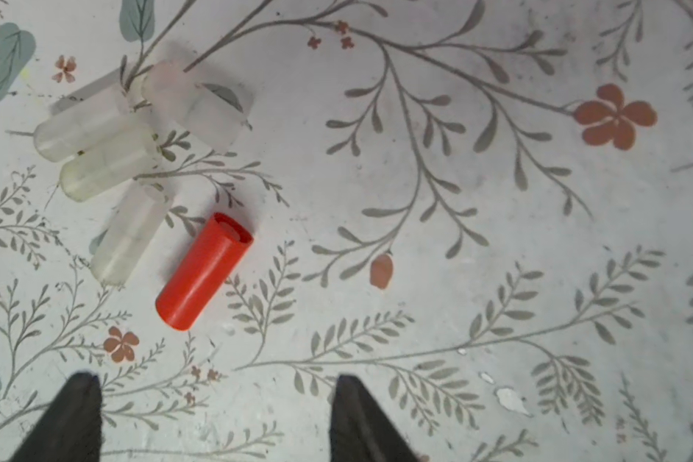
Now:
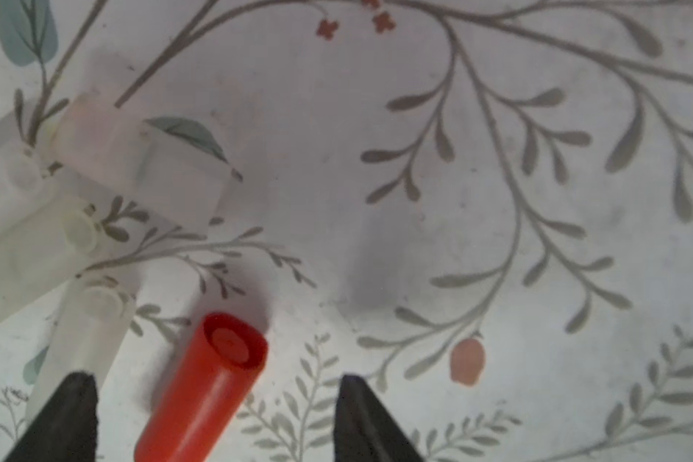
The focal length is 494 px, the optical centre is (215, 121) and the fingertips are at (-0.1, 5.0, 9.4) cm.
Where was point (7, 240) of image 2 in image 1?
[97, 148]
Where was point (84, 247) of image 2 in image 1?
[149, 155]
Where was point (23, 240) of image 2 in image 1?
[109, 147]
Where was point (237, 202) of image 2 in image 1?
[247, 143]
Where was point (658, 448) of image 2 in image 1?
[503, 351]
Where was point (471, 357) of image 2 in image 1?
[384, 268]
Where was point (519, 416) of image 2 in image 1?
[413, 315]
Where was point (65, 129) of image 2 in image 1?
[150, 81]
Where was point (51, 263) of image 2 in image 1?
[128, 159]
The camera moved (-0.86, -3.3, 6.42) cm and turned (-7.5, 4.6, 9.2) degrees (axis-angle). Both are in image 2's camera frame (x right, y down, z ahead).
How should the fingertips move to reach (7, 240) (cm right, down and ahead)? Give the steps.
Match in image 1: (97, 148)
Lens distortion: small
With the camera's turn undone = (97, 148) rotated by (7.5, -4.6, -9.2) degrees = (55, 106)
Parallax in y = 106 - 240 = -134 px
Pixels from centre = 106 - 121 = -15 px
Depth = (focal length · move down - pixels from centre · move ahead) / parallax = (494 · (-3.3) - (-15) · 6.42) / (-134) = (-1630.2 - (-96.3)) / (-134) = -1533.9 / (-134) = 11.4 cm
Right of the camera = (x - centre x) · depth / focal length = (7 - 215) · 11.4 / 494 = -4.8 cm
Down from the camera = (y - centre y) · depth / focal length = (240 - 121) · 11.4 / 494 = 2.7 cm
From the fingertips = (right, down, depth) - fingertips = (-4.8, 2.7, 11.4) - (-0.1, 5.0, 9.4) = (-4.7, -2.3, 2.0) cm
Between the fingers? no
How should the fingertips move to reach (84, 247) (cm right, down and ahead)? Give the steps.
Match in image 1: (149, 155)
Lens distortion: small
With the camera's turn undone = (149, 155) rotated by (7.5, -4.6, -9.2) degrees = (110, 104)
Parallax in y = 104 - 247 = -143 px
Pixels from centre = 104 - 121 = -17 px
Depth = (focal length · move down - pixels from centre · move ahead) / parallax = (494 · (-3.3) - (-17) · 6.42) / (-143) = (-1630.2 - (-109.14)) / (-143) = -1521.06 / (-143) = 10.6 cm
Right of the camera ≈ -2.8 cm
Down from the camera ≈ 2.5 cm
From the fingertips = (right, down, depth) - fingertips = (-2.8, 2.5, 10.6) - (-0.1, 5.0, 9.4) = (-2.7, -2.5, 1.2) cm
Between the fingers? no
